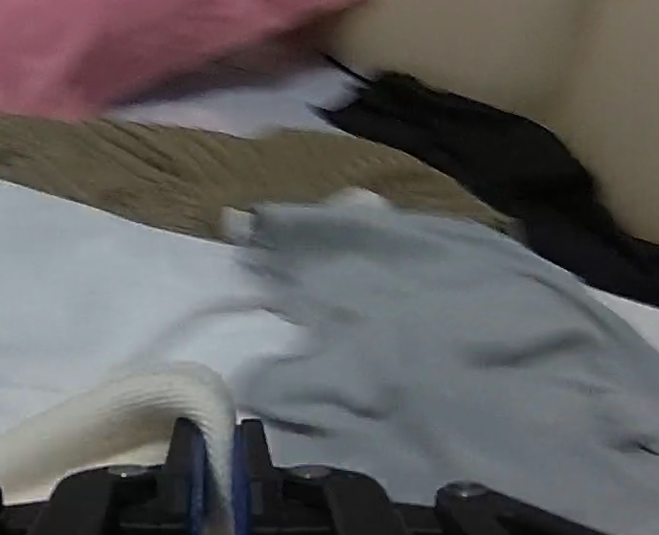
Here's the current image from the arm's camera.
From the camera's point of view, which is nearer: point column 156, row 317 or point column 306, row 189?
Point column 156, row 317
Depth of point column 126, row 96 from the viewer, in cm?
63.8cm
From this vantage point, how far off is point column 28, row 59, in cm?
54.5cm
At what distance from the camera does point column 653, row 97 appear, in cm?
53.4cm
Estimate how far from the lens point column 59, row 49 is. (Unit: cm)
55.3cm
